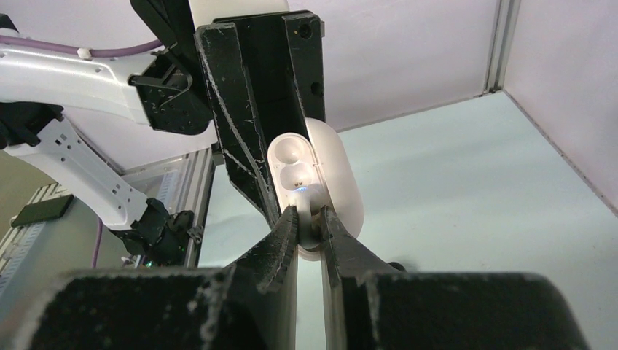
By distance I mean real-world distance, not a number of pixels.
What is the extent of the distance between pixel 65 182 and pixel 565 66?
80.3cm

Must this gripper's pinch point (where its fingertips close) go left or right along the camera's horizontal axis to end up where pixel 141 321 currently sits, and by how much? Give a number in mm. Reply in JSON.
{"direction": "left", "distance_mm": 17}

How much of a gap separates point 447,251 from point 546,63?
1.294ft

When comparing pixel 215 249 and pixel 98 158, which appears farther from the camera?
pixel 215 249

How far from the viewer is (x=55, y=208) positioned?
2.750 ft

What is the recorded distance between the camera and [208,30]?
0.532 feet

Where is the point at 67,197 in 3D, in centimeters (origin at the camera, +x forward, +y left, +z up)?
(85.9, 67.7, -5.8)

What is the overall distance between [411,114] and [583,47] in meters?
0.317

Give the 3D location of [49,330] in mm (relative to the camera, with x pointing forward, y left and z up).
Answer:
(31, 26, -15)

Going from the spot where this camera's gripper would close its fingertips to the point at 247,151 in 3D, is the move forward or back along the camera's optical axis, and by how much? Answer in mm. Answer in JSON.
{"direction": "forward", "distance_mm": 24}

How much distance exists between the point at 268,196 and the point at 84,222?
2.732 feet

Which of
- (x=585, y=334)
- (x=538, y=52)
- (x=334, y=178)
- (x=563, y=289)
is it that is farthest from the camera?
(x=538, y=52)

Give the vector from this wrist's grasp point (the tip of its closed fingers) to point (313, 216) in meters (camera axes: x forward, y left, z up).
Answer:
(-0.010, -0.001, -0.001)

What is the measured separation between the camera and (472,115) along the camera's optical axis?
685mm

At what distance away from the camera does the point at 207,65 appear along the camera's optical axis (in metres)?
0.167

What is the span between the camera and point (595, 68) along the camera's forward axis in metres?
0.464

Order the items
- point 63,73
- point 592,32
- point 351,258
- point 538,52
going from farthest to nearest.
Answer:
point 538,52 > point 592,32 > point 63,73 > point 351,258

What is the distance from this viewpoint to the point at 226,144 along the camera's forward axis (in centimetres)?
20.1

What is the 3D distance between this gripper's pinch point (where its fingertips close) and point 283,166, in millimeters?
26

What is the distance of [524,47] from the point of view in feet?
2.025

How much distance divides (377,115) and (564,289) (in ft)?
1.712

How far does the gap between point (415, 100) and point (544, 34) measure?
0.283 meters

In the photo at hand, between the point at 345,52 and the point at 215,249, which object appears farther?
the point at 345,52

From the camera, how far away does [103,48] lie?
63.8 centimetres

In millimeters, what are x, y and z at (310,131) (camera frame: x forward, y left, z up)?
(163, 1, 23)

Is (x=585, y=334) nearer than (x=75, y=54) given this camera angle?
No

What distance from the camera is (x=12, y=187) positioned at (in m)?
0.986
